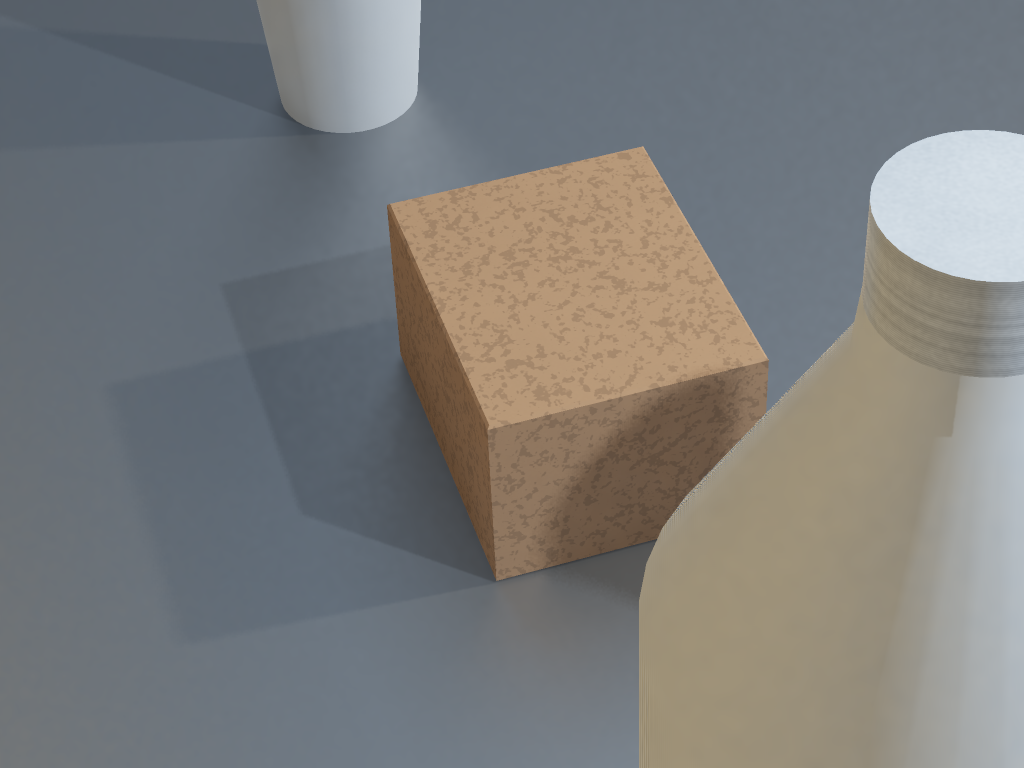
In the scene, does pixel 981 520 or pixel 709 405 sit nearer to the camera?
pixel 981 520

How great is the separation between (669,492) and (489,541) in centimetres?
5.2

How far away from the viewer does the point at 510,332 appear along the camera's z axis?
661 mm

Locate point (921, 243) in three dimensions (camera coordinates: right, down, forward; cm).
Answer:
(5.0, -1.7, 29.9)

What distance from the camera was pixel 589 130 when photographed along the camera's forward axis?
0.824 m

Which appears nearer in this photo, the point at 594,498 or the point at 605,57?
the point at 594,498

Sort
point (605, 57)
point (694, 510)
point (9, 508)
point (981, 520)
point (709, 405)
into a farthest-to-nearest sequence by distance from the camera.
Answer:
point (605, 57), point (9, 508), point (709, 405), point (694, 510), point (981, 520)

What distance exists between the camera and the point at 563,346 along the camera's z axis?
65.6 centimetres

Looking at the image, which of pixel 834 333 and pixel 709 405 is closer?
pixel 709 405

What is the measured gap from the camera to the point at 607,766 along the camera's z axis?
62.9 centimetres

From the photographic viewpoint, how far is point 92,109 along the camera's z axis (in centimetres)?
84.3

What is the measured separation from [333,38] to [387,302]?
0.313 feet

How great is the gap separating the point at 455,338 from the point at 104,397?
13.4 centimetres

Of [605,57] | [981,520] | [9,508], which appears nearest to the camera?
[981,520]

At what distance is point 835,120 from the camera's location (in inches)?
32.41

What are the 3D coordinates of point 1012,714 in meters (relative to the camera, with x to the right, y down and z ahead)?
(0.066, 0.044, 0.320)

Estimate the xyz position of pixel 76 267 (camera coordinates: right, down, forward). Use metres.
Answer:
(-0.140, -0.038, 0.782)

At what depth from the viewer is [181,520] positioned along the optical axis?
69.8 centimetres

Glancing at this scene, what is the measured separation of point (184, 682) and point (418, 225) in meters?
0.146

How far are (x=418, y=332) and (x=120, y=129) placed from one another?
0.603ft

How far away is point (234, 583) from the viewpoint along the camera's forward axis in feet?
2.231

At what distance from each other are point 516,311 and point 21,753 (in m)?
0.178

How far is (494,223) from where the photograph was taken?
695mm
